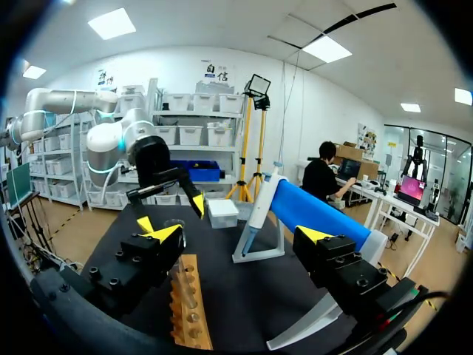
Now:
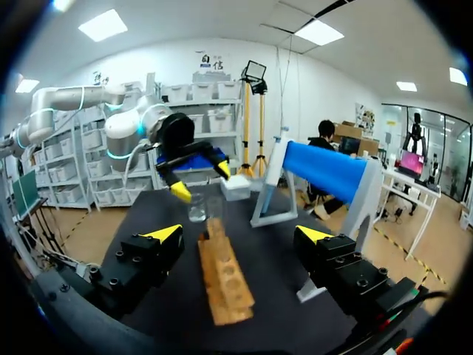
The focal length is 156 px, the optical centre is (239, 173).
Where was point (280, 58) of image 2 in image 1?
[286, 74]
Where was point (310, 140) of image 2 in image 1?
[309, 160]
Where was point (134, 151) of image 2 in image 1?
[111, 173]
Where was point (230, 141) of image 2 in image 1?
[228, 156]
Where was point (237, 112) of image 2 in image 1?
[237, 127]
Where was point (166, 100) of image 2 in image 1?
[167, 108]
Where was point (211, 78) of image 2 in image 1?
[214, 89]
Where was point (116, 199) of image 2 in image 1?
[108, 202]
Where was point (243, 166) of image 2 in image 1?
[238, 183]
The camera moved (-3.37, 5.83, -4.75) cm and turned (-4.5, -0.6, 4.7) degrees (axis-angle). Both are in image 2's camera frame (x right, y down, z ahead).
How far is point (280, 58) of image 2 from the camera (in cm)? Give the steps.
Match in image 1: (286, 74)
Lens distortion: too large to triangulate
Depth by eye ~ 222.6 cm
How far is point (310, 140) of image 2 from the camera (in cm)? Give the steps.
Match in image 1: (309, 160)
Lens distortion: too large to triangulate
Depth by eye ~ 231.6 cm
